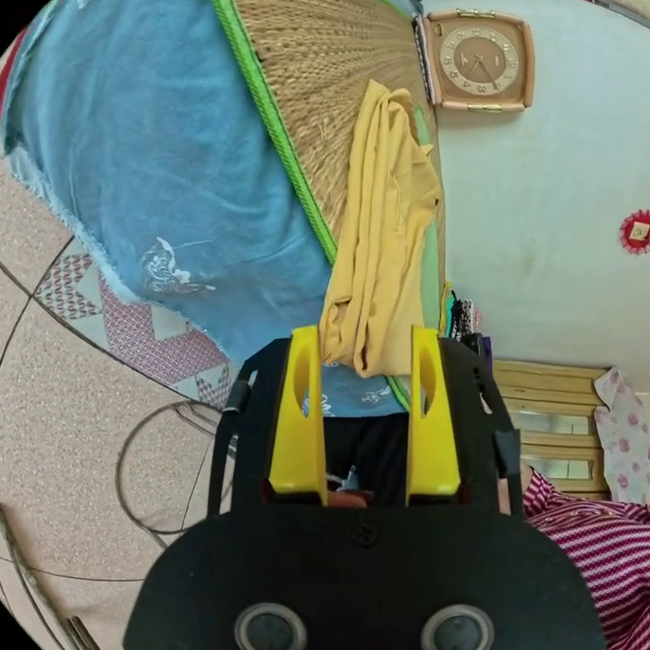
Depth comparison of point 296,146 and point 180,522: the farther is point 180,522.
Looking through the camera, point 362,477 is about 59.5 cm away.
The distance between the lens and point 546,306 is 162.6 cm.
